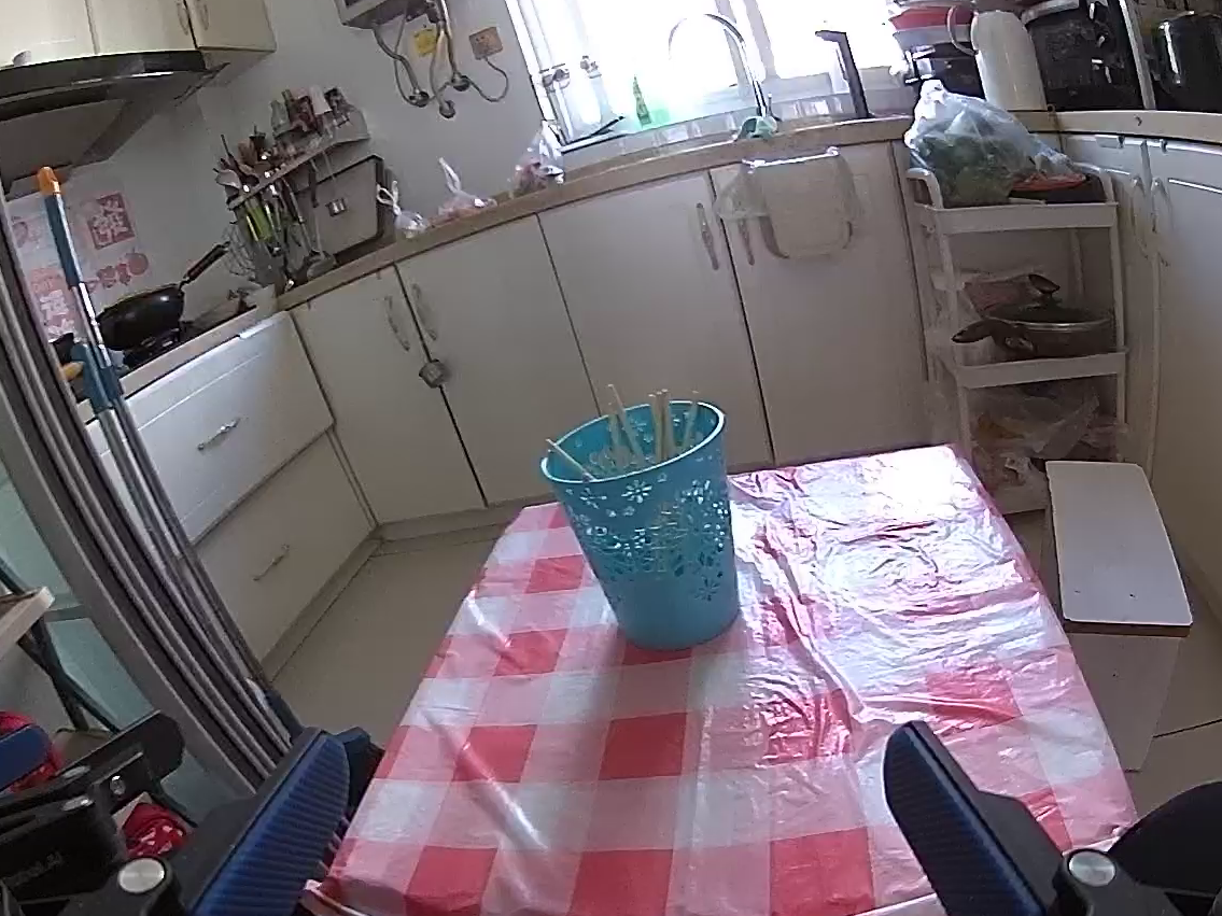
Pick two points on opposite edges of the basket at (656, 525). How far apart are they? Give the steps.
Actual size ~ 10.8 cm
Edges: (581, 546), (730, 513)
Size in the image = sqrt((730 - 581)**2 + (546 - 513)**2) = 153 px
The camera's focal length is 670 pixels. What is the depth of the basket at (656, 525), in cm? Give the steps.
Depth = focal length * actual size / size in the image = 670 * 10.8 / 153 = 47.3 cm
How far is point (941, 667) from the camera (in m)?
0.40
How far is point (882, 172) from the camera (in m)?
1.06
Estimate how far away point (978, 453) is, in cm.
111.8
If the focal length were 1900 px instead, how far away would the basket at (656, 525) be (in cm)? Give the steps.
Depth = focal length * actual size / size in the image = 1900 * 10.8 / 153 = 134.1 cm
